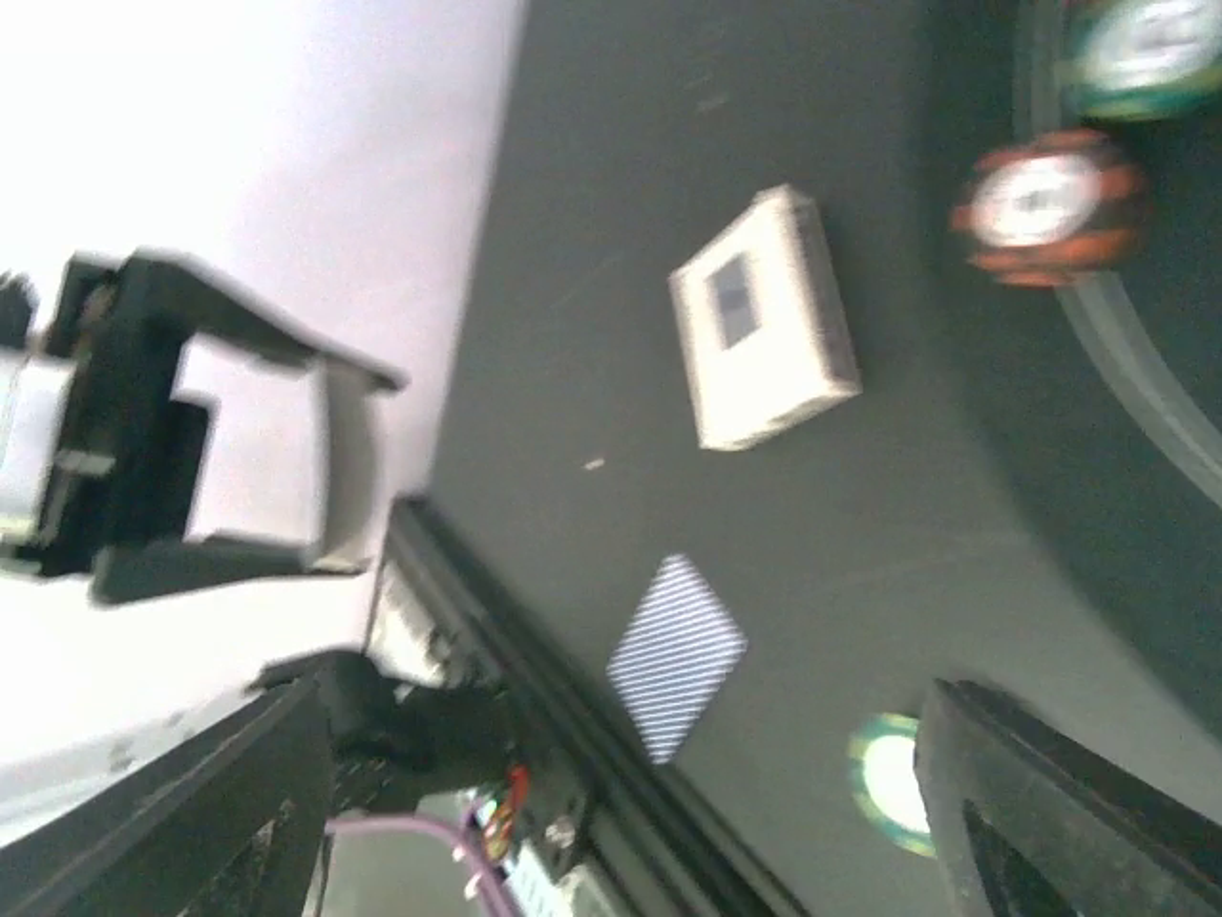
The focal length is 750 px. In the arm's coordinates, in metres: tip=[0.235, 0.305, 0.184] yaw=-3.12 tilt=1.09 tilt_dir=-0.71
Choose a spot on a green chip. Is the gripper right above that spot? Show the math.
Green chip: pixel (884, 744)
Going straight down, the gripper lands at: (1173, 655)
Error right in the image ≈ -0.073 m
Error up in the image ≈ -0.030 m
Image right, in the arm's axes = (cos(yaw), sin(yaw)) = (cos(-3.12), sin(-3.12)) = (-1.000, -0.022)
Image up, in the arm's axes = (-sin(yaw), cos(yaw)) = (0.022, -1.000)
Move = error right · image right + error up · image up = -0.073 · (-1.000, -0.022) + (-0.030) · (0.022, -1.000) = (0.072, 0.032) m
New position = tip + move = (0.235, 0.305) + (0.072, 0.032) = (0.307, 0.337) m
Length of the move = √(0.072² + 0.032²) = 0.079 m
Lined up (within 0.02 m)? 0.079 ≥ 0.02, so no
